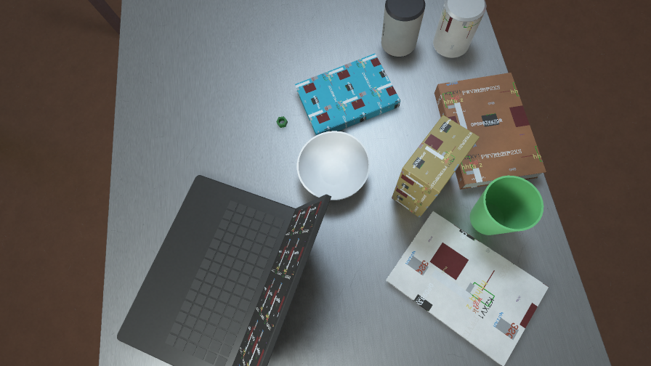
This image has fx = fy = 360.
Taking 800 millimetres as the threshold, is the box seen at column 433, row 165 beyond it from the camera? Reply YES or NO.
NO.

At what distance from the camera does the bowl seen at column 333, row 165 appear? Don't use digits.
Six hundred eighty-four millimetres.

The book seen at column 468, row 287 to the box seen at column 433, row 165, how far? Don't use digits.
Two hundred thirty-one millimetres.

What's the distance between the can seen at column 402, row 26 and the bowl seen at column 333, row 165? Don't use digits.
Two hundred eighty-eight millimetres.

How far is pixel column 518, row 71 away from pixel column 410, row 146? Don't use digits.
One thousand one hundred four millimetres.

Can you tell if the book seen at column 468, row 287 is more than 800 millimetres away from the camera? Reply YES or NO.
NO.

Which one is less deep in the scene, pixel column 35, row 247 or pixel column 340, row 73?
Pixel column 340, row 73.

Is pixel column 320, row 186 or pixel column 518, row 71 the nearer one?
Pixel column 320, row 186.

